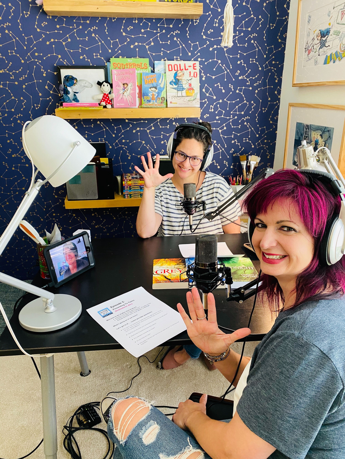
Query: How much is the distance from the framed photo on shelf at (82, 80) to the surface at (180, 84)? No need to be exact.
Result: I'd say 0.5 metres.
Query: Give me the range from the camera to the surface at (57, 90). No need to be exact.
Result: Somewhere near 2.6 metres.
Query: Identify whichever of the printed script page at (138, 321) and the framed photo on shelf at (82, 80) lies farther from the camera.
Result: The framed photo on shelf sits farther back.
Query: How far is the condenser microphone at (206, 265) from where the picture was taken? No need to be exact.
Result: Looks like 1.2 metres.
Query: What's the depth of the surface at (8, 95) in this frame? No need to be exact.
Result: About 2.5 metres.
